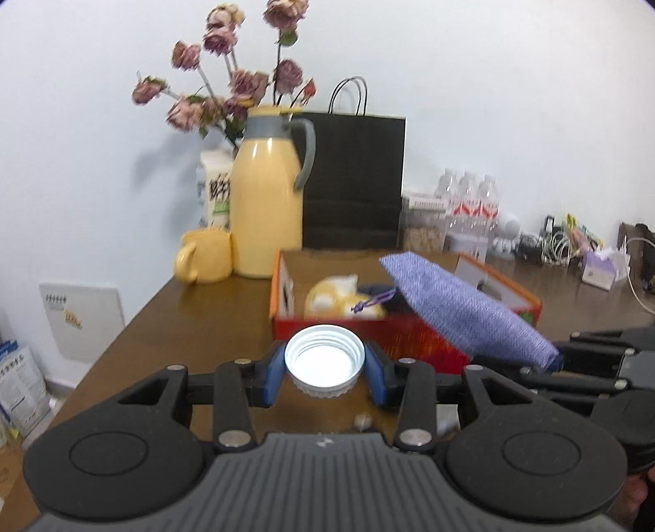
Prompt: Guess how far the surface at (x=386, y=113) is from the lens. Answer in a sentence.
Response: The z-distance from the camera to the surface at (x=386, y=113) is 71.6 cm.

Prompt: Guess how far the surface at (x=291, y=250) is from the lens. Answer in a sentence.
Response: The z-distance from the camera to the surface at (x=291, y=250) is 48.9 cm.

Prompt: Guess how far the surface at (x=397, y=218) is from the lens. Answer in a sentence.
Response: The z-distance from the camera to the surface at (x=397, y=218) is 68.8 cm.

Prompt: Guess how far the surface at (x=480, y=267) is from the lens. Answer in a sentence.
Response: The z-distance from the camera to the surface at (x=480, y=267) is 46.4 cm.

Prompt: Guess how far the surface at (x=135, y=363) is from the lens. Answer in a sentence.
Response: The z-distance from the camera to the surface at (x=135, y=363) is 29.3 cm.

